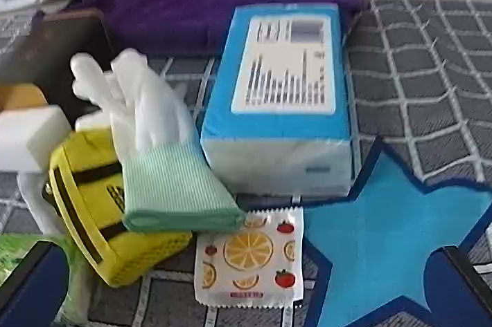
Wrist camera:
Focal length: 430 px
For the fruit-print packet at (254, 265), is its width over 0.1m? True or false?
Answer:
False.
For the blue tissue pack at (277, 133), is its width over 0.04m? True or false?
Answer:
True.
Which is nearer to us in this shot, the blue tissue pack at (277, 133) or the white sponge at (19, 139)?
Answer:
blue tissue pack
Let me know the depth of the yellow pouch at (84, 190). Measure in meters.
Answer:
0.260
